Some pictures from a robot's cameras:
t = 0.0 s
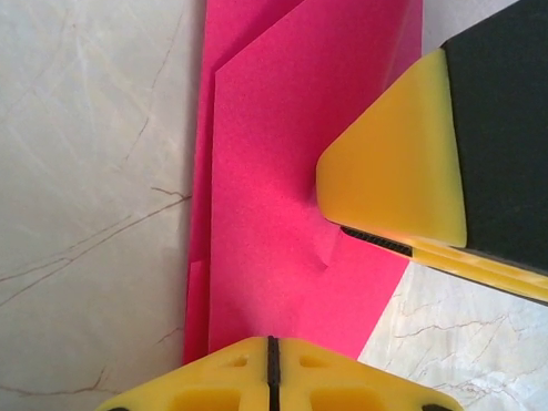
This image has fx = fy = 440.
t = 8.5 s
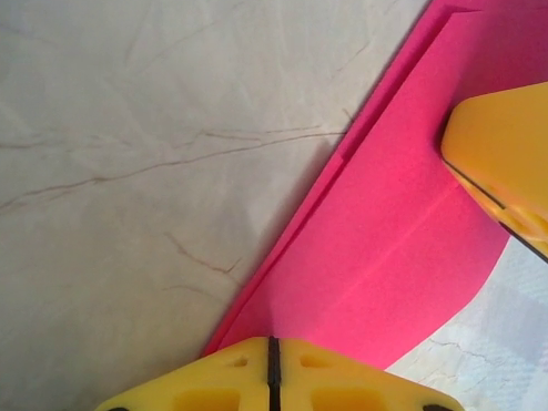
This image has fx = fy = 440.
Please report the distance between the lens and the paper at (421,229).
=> About 12.0cm
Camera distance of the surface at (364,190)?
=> About 9.8cm
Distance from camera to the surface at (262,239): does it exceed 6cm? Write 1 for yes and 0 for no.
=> 1
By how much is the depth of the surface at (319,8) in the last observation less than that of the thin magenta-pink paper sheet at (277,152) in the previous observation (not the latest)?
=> 3.0cm
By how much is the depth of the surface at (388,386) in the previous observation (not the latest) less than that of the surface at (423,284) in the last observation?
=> 6.4cm
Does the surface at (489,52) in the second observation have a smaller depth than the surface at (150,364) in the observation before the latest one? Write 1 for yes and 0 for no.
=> 0
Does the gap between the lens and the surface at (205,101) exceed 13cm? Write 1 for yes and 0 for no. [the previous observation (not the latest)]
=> 0
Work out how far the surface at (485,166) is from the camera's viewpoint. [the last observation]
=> About 9.8cm
